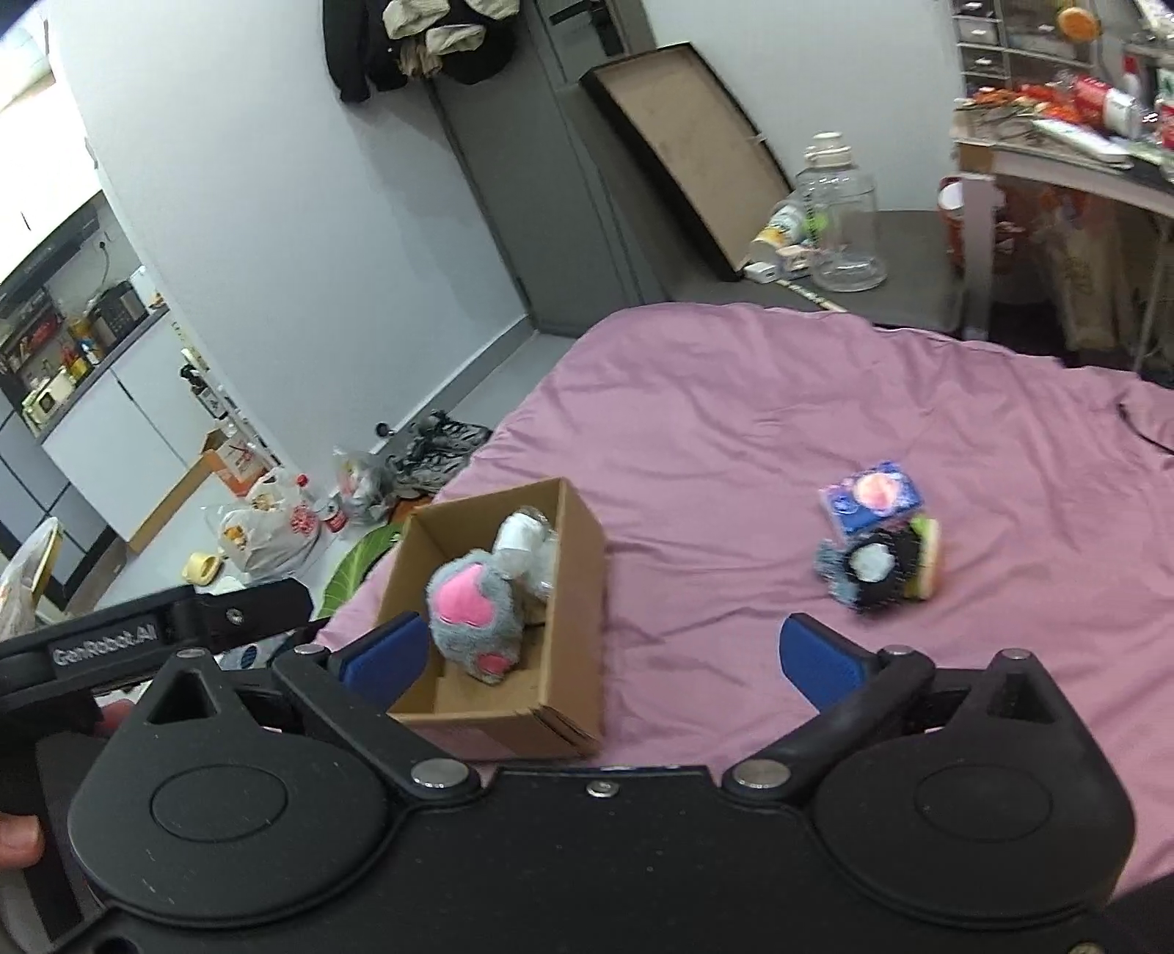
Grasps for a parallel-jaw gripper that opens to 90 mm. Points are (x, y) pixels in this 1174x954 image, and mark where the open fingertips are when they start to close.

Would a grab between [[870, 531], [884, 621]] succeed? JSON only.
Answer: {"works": true}

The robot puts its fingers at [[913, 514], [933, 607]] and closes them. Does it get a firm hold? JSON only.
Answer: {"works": true}

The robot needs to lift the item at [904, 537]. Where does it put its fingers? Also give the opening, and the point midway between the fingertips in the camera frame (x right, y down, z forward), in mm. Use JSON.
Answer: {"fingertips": [[861, 534], [919, 607]], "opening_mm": 77, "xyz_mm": [205, 62, 350]}

